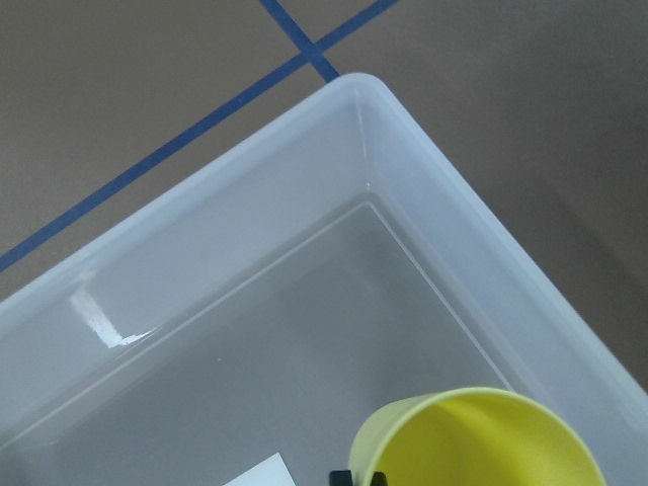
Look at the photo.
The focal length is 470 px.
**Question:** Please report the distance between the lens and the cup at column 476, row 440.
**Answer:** 213 mm

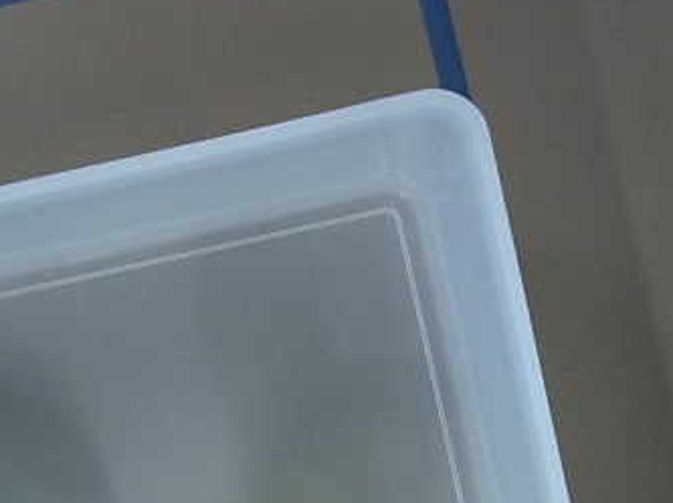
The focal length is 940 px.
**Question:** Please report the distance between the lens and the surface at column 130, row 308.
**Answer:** 339 mm

